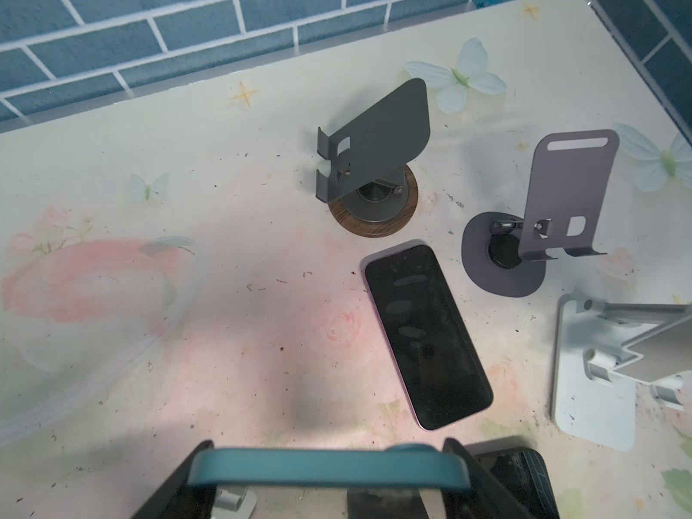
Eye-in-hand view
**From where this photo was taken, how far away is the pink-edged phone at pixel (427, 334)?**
About 263 millimeters.

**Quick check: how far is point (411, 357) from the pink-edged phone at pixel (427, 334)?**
It's about 25 millimeters.

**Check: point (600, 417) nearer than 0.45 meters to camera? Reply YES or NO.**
YES

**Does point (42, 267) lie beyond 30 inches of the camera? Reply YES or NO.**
NO

